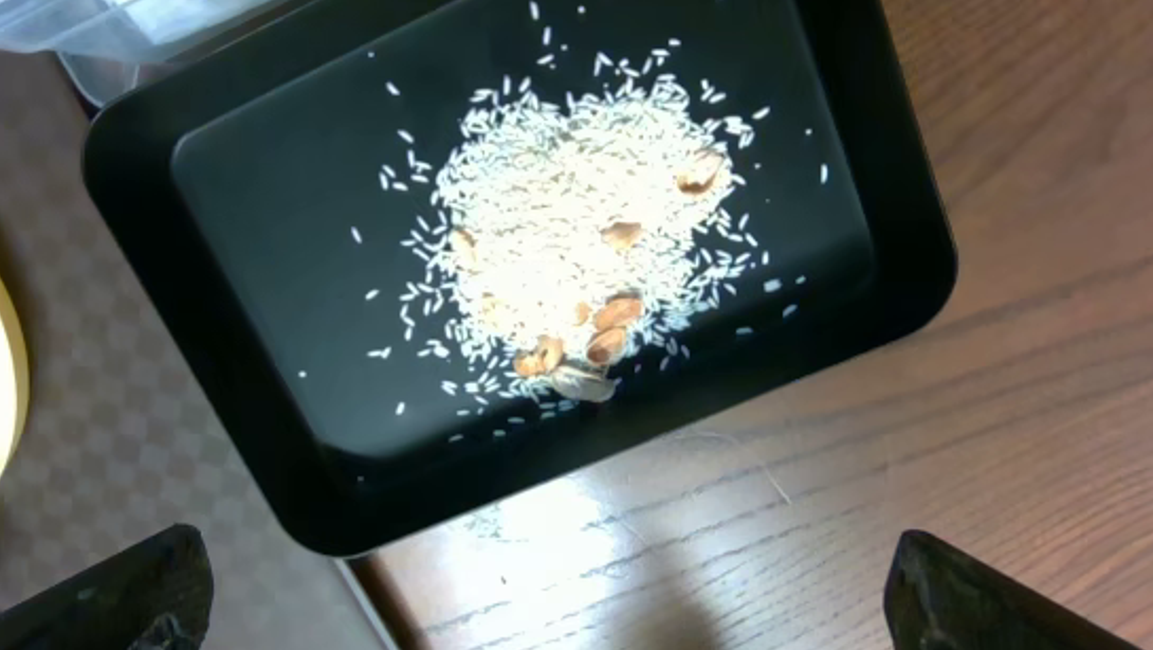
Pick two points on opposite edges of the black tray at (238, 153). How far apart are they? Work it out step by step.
Physical size ≈ 27.3 cm
Opposite edges: (181, 342), (892, 52)
Size in the image = √((892 − 181)² + (342 − 52)²) = 768 px
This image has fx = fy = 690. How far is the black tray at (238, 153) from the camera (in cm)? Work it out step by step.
Distance from the camera = focal length × physical size / size in the image = 690 × 27.3 / 768 = 24.5 cm
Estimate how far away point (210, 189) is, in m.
0.274
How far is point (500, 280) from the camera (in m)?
0.280
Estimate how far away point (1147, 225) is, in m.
0.275
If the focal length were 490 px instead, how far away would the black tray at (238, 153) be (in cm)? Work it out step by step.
Distance from the camera = focal length × physical size / size in the image = 490 × 27.3 / 768 = 17.4 cm
